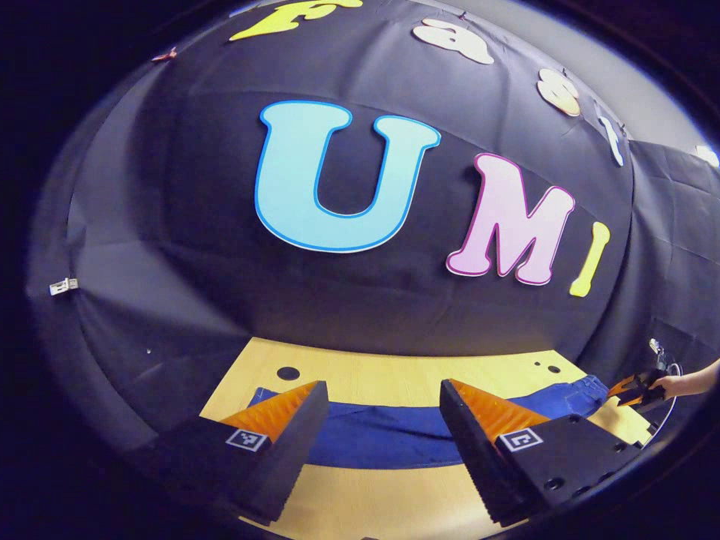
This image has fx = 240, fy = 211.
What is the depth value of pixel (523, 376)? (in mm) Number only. 383
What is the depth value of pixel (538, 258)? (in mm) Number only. 392
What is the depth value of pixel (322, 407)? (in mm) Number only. 129
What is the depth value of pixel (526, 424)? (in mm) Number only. 67
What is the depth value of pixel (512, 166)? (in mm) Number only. 324
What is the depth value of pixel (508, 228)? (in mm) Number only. 370
